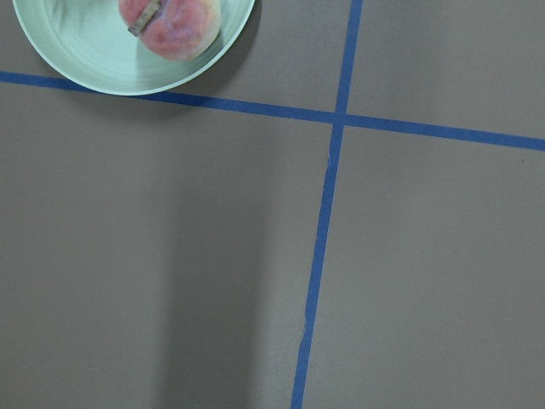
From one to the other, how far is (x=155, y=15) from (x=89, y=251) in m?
0.22

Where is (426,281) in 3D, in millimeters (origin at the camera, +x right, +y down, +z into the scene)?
(139, 71, 355)

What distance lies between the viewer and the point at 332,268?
36.1 cm

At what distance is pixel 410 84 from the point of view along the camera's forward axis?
35.4 cm

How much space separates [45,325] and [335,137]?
33.3cm

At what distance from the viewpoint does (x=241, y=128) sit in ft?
1.20

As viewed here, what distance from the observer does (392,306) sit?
14.08 inches

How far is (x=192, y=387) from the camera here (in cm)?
37.3

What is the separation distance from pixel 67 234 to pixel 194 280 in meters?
0.13

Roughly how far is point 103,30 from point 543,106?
0.41m

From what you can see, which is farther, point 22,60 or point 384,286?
point 22,60

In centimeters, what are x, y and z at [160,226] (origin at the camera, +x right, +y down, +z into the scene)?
(-10.7, 2.2, 37.4)

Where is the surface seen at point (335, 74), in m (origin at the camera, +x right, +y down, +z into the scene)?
(0.058, -0.117, 0.359)

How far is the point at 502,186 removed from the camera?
34.8 centimetres

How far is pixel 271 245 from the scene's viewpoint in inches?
14.40

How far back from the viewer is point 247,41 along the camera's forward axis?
365mm

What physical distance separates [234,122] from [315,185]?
0.10 metres

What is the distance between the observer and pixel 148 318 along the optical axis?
1.232 feet

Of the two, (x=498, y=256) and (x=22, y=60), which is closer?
(x=498, y=256)

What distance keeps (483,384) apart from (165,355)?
29.3 centimetres
